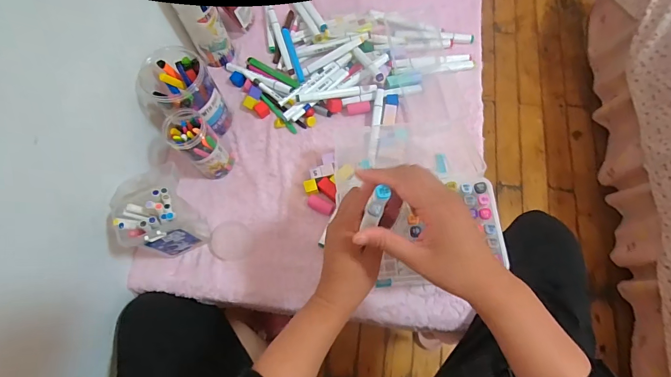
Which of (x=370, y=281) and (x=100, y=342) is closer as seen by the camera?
(x=370, y=281)

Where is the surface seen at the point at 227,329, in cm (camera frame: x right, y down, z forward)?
(-18.0, 23.6, 60.0)

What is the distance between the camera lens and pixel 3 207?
0.382m

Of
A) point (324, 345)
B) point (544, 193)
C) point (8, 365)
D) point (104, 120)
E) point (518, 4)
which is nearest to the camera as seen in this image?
point (324, 345)

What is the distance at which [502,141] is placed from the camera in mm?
1157

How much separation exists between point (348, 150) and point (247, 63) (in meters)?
0.274

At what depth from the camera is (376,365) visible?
3.097 feet

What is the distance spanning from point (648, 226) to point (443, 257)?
0.844m

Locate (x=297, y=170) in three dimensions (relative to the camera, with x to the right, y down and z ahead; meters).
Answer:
(-0.065, -0.031, 0.614)

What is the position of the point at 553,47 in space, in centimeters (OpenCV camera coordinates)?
(78.1, -50.7, 129.0)

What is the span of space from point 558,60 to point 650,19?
0.365 meters

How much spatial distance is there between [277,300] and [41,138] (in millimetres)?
363

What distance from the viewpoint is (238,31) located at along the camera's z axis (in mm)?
732

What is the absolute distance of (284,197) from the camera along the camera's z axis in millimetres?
596

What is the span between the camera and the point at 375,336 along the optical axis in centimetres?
96.4

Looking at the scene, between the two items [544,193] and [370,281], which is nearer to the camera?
[370,281]

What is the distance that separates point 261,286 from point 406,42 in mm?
512

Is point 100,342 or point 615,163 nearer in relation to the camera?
point 100,342

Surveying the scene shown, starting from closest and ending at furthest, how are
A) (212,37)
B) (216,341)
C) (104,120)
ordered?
(104,120)
(216,341)
(212,37)

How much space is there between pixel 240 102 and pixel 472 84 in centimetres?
43.1

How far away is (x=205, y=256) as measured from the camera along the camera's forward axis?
22.47 inches

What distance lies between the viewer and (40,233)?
0.423 m

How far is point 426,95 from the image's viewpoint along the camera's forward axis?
652 mm
